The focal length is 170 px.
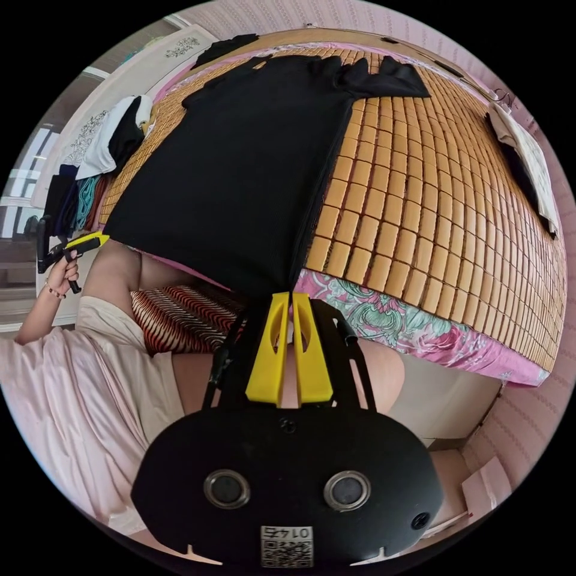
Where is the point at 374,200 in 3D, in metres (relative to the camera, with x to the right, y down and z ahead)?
(0.117, -0.126, 0.191)

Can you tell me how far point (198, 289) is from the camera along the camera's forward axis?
0.531 m

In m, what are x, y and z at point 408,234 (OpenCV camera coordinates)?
(0.159, -0.078, 0.181)

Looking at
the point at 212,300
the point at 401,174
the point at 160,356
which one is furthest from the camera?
the point at 212,300

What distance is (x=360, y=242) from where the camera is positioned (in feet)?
0.654

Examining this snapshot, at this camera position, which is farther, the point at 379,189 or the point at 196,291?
the point at 196,291

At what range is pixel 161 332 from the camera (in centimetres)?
32.8

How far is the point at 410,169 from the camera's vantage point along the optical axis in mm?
172

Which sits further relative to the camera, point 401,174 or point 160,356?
point 160,356

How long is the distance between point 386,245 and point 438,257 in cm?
8.2

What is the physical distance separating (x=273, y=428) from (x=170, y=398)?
1.115ft

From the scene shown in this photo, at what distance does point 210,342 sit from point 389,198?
1.412ft

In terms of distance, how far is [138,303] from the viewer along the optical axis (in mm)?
367

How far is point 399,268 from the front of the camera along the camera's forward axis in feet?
0.613

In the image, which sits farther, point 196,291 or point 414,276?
point 196,291

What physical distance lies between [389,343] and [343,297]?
11.2cm

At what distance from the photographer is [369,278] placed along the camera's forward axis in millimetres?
198

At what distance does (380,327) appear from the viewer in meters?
0.216

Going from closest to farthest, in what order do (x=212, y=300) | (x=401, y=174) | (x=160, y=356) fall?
1. (x=401, y=174)
2. (x=160, y=356)
3. (x=212, y=300)

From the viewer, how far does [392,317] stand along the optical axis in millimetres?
198

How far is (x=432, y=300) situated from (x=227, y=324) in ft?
1.421

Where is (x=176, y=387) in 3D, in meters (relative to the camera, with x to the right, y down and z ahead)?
(-0.219, 0.185, 0.252)
